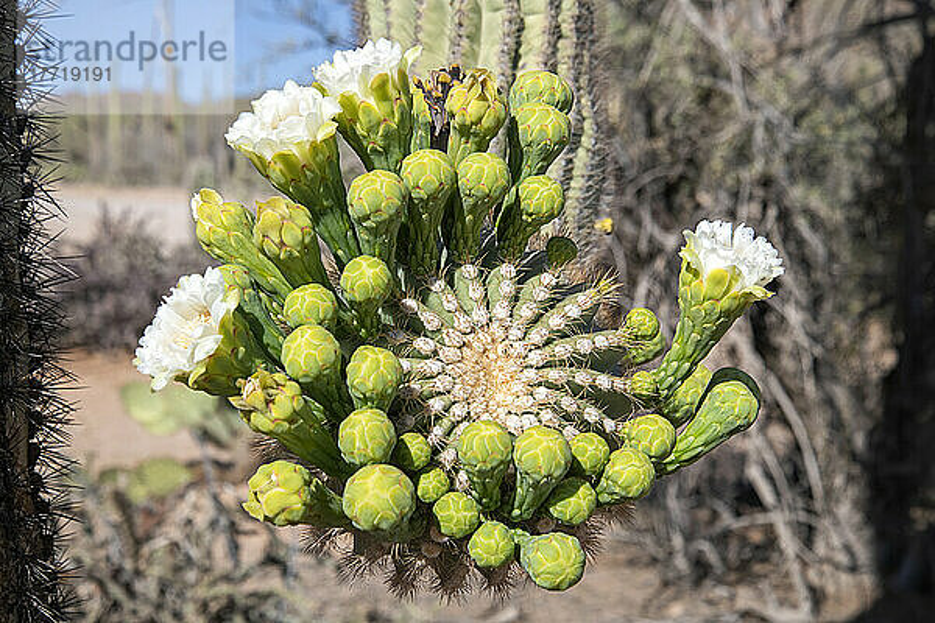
Q1. Quick one: depth of point (x=415, y=430)?
[A] 0.901m
[B] 1.601m
A1. A

Q2. Say how much deeper point (x=582, y=183) sits than point (x=463, y=271).
[A] 0.311m
[B] 0.536m
A2. A

Q3. Give me the depth of the opening flower near (x=184, y=327).
[A] 0.845m
[B] 2.203m
[C] 1.364m
A3. A

Q4. I want the one farther from the camera, point (x=45, y=312) or the flowering cactus crown.
[A] point (x=45, y=312)
[B] the flowering cactus crown
A4. A

Q5. Let me check the distance from the flowering cactus crown near (x=444, y=330) to the opening flower near (x=184, y=327).
[A] 0.357m
[B] 0.689m
[C] 0.185m
[D] 1.330m
A5. C

Q6. What distance is there between point (x=415, y=430) and point (x=463, y=271)?
[A] 0.228m
[B] 0.065m
[C] 0.427m
[D] 0.122m
A6. D

